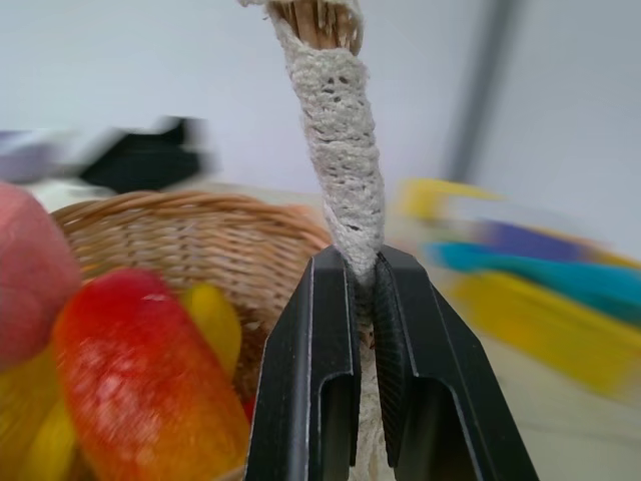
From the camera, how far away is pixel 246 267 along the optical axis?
0.244 metres

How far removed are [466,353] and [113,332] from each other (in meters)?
0.124

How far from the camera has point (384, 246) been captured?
0.086 meters

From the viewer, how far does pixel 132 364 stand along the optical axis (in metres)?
0.132

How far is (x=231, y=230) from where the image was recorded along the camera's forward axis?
0.805 ft

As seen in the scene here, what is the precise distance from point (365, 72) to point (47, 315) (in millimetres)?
157

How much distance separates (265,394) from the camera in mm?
59

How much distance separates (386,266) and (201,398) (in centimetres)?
8.9

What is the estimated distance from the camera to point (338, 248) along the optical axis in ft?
0.279

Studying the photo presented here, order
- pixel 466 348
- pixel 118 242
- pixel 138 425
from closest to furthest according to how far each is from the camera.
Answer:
1. pixel 466 348
2. pixel 138 425
3. pixel 118 242

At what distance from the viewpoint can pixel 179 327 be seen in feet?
0.485

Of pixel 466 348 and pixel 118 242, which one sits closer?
pixel 466 348

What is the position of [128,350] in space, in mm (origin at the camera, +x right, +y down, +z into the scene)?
(-64, 38, 135)

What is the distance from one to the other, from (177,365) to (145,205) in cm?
12.9

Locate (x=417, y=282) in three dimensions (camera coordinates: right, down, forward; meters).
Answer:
(0.019, 0.008, 0.073)

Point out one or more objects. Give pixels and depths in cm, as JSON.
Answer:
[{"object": "red-orange mango-like fruit", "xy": [150, 380], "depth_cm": 13.0}]

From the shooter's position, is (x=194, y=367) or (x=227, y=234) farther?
(x=227, y=234)

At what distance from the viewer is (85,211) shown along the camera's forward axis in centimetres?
21.5
